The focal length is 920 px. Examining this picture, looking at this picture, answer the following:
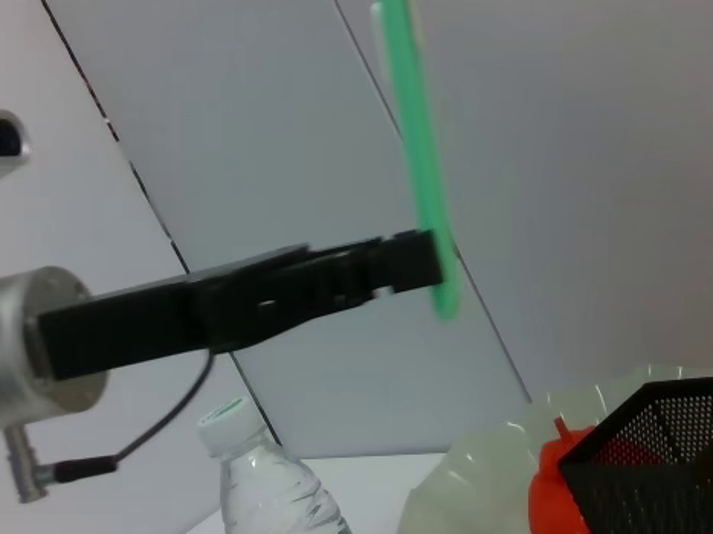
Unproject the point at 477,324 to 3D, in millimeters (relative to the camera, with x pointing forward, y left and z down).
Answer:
(716, -94, 45)

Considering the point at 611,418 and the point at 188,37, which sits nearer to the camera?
the point at 611,418

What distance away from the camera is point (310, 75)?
72.5cm

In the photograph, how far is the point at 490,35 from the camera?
587 millimetres

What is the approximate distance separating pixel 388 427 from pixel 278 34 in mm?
374

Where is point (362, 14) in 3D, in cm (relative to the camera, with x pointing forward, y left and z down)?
(65.7, -0.4, -17.9)

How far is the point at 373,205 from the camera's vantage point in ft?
2.427

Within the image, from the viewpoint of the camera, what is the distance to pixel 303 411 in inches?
38.05

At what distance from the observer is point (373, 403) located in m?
0.867

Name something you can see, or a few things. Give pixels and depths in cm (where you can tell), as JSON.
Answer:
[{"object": "pen holder", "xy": [695, 490], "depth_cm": 34.1}, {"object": "pale-green fruit plate", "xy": [504, 490], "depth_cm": 61.4}, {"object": "orange", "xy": [561, 490]}]

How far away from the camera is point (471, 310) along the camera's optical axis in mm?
716

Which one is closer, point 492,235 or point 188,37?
point 492,235

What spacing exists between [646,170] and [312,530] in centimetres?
28.5

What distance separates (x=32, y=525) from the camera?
895 millimetres

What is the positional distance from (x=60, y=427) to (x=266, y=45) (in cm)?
43.5

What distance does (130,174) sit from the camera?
983mm

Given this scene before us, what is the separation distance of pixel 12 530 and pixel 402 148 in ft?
1.736

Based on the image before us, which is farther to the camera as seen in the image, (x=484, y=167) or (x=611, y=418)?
(x=484, y=167)
